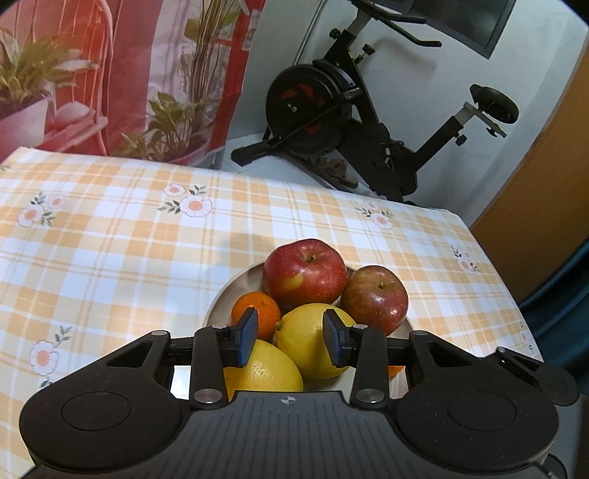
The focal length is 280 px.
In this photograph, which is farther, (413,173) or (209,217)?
(413,173)

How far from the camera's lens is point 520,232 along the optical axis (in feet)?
1.94

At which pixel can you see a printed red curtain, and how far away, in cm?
[147,74], 47.5 cm

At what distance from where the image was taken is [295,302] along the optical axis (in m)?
0.21

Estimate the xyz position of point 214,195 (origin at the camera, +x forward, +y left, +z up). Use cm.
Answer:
(32.8, 9.2, 6.8)

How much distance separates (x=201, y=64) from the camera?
596mm

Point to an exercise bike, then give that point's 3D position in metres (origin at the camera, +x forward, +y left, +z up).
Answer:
(331, 121), at (1.131, -0.191, 0.575)

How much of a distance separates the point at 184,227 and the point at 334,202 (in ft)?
0.72

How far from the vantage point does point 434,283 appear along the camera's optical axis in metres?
0.34

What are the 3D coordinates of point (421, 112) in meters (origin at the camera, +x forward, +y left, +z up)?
(1.093, -0.636, 0.659)

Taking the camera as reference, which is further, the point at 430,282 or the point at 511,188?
the point at 511,188

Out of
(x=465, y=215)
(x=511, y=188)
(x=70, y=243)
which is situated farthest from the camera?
(x=465, y=215)

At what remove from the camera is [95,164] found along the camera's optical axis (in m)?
0.30

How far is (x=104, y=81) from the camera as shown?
389 mm

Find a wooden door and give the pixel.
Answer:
(545, 184)

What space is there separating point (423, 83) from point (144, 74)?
1180mm

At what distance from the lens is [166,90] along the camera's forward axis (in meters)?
0.56

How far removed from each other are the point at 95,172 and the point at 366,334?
1.216 ft

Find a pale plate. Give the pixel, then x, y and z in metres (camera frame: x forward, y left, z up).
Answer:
(228, 290), at (0.216, 0.048, -0.032)

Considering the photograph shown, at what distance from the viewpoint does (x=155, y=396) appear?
56 millimetres

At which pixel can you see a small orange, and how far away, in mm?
(266,318), 198 mm

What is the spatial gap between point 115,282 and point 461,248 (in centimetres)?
52.3
